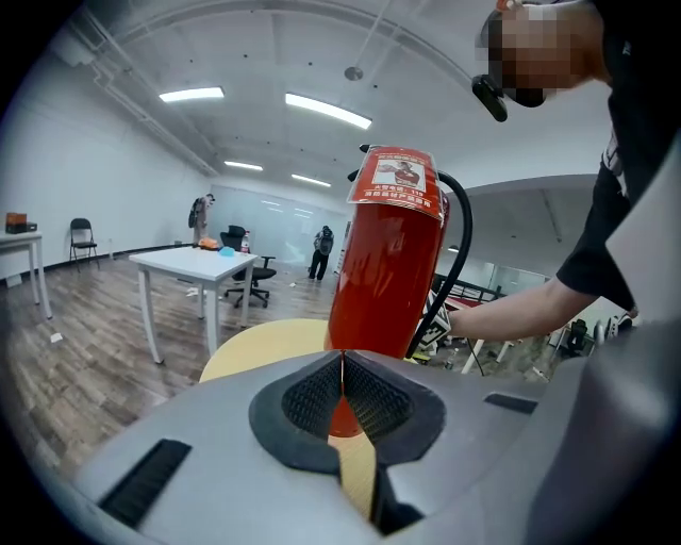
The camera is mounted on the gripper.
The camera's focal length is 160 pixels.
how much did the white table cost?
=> can't tell from the photo
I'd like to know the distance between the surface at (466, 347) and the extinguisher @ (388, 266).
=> ~3.16m
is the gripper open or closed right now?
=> it looks closed, with the fingertips meeting.
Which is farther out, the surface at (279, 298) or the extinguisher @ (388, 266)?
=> the surface at (279, 298)
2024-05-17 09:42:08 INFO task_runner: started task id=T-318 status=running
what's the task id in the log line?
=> T-318
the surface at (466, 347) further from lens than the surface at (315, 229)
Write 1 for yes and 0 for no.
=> 0
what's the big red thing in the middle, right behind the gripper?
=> a fire extinguisher
